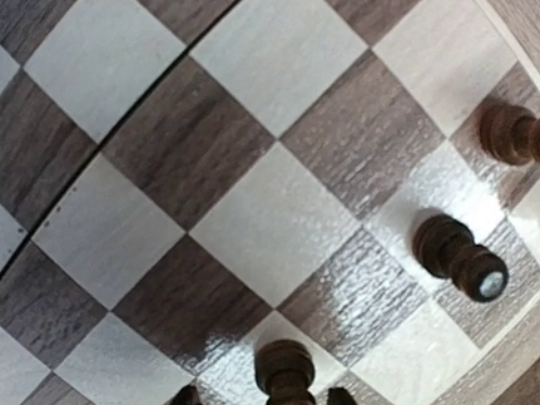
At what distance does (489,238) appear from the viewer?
0.347 feet

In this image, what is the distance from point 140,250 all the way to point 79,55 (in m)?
0.049

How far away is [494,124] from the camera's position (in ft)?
0.306

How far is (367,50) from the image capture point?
0.302 ft

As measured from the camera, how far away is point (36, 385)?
0.107 m

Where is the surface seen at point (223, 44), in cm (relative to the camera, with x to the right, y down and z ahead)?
(-1.0, -3.5, 9.0)

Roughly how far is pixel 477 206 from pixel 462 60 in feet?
0.125

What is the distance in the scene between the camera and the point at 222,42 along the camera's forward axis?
9.0 cm

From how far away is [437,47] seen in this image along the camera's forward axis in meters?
0.093

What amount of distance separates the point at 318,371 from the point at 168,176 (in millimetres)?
67

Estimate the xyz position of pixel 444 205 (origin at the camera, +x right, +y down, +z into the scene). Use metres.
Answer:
(0.045, 0.001, 0.102)

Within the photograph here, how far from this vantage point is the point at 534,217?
0.105 meters

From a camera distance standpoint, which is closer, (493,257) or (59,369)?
(493,257)

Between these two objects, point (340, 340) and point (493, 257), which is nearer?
point (493, 257)

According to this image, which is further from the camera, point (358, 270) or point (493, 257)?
point (358, 270)

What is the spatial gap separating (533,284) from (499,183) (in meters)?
0.037

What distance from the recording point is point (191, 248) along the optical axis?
10.0 cm

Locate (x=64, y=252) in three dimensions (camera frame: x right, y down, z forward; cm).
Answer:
(-5.2, 1.3, 9.8)

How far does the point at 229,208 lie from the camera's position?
9.8 cm

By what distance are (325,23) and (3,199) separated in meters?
0.091
